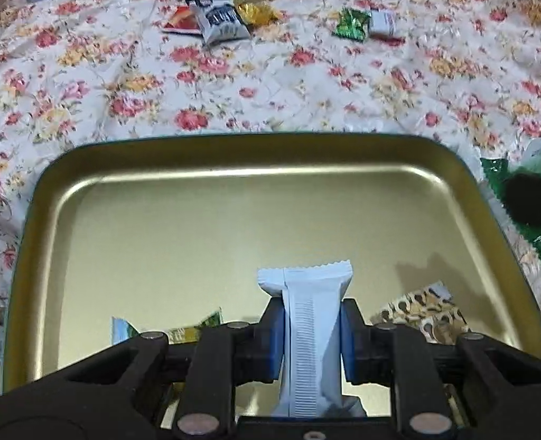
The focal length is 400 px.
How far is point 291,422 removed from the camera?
0.062 metres

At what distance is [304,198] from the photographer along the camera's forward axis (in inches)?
10.98

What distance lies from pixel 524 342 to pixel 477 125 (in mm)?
198

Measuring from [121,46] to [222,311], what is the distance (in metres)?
0.278

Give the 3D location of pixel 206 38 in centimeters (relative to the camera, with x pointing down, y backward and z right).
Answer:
(-16.5, -33.3, -6.2)

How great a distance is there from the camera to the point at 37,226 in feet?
0.752

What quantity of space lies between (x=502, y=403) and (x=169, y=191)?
249mm

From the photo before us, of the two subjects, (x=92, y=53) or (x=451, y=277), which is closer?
(x=451, y=277)

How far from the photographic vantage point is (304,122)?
0.966 feet

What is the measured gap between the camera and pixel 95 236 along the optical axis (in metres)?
0.250

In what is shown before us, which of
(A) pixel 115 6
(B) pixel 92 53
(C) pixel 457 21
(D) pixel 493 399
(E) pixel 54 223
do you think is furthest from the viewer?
(C) pixel 457 21

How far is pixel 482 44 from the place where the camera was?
0.392 metres

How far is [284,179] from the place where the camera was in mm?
286

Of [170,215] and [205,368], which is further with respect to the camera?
[170,215]

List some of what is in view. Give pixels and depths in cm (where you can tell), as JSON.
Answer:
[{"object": "leopard-print packet", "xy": [423, 306], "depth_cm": 22.1}, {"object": "gold tray", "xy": [228, 210], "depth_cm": 26.9}, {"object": "white snack bar", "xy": [310, 347]}, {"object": "floral sofa", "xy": [471, 83], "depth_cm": 35.0}, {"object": "green-yellow packet", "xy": [186, 330], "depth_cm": 20.7}]

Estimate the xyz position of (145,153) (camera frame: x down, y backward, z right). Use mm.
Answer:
(-47, -267, -90)

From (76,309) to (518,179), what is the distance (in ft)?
0.814

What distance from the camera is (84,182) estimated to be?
0.267m
